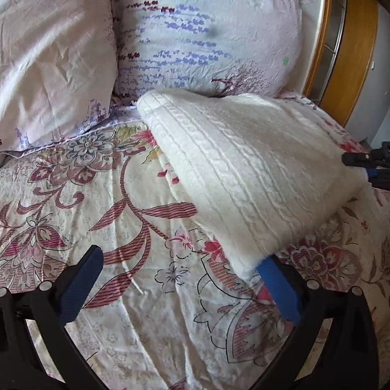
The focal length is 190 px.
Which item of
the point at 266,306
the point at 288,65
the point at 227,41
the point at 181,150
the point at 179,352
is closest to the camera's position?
the point at 179,352

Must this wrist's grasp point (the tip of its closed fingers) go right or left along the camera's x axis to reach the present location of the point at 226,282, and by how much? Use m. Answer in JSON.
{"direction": "right", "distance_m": 0.035}

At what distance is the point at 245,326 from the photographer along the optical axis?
0.101 metres

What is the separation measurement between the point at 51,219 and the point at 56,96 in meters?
0.138

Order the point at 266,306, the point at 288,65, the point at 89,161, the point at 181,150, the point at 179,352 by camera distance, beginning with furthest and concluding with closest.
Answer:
the point at 288,65
the point at 89,161
the point at 181,150
the point at 266,306
the point at 179,352

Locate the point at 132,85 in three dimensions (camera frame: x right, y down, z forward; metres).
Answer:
(-0.089, -0.162, 0.225)

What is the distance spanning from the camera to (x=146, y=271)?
11.8 centimetres

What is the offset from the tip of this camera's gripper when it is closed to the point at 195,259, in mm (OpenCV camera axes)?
(11, 12, 1)

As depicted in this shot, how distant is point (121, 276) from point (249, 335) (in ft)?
0.330

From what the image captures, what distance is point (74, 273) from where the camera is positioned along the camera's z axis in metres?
0.070

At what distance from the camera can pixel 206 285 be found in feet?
0.393

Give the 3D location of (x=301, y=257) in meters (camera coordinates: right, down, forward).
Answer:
(0.099, 0.056, 0.142)

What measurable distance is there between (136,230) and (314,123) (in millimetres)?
421

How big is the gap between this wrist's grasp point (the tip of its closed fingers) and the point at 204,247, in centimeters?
2.0

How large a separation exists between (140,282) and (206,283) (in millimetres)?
47

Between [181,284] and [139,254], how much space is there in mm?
38

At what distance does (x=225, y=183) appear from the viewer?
5.06 inches

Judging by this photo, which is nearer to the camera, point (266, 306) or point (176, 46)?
point (266, 306)

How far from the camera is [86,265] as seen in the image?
0.080m

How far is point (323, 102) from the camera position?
1.166 m

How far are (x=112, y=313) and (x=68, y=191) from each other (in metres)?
0.124

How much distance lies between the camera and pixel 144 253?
0.128m

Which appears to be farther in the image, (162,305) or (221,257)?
(221,257)

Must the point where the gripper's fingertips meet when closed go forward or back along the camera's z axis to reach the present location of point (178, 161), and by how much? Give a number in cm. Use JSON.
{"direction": "forward", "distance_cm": 2.4}

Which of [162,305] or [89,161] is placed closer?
[162,305]

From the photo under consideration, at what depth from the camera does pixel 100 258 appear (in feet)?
0.318

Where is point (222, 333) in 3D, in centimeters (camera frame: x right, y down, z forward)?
(2.1, 9.4, 9.8)
